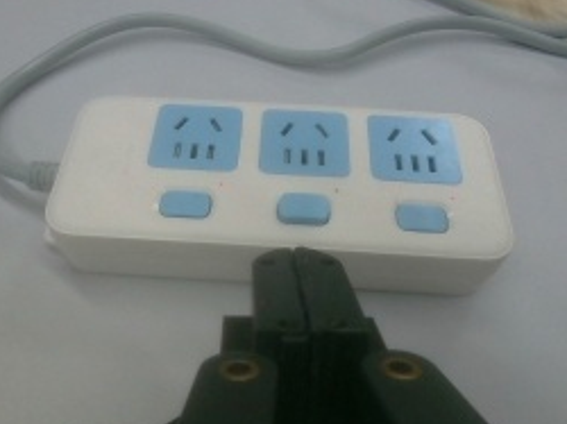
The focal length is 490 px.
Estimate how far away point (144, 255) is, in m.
0.178
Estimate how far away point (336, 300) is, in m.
0.091
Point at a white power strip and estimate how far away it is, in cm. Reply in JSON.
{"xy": [200, 182], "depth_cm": 18.2}
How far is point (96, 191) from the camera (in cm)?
18.0
